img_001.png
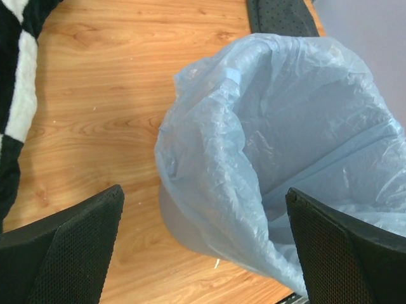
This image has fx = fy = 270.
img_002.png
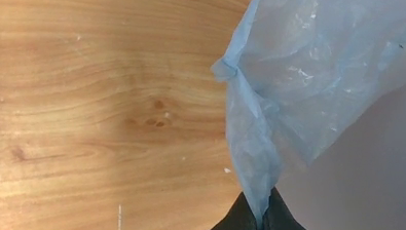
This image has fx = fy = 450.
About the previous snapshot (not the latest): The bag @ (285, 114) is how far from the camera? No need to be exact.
38 cm
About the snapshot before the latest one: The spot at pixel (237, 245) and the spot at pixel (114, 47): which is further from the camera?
the spot at pixel (114, 47)
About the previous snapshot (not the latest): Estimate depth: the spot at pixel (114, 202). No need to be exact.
14 cm
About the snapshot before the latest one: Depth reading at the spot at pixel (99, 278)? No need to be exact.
12 cm
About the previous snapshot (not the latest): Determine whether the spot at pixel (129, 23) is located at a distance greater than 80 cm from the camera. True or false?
false
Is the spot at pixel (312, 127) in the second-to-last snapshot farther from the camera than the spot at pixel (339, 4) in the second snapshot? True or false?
true
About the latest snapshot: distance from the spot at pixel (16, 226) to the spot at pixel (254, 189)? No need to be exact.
17 cm
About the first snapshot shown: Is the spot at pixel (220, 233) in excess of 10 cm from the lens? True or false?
true
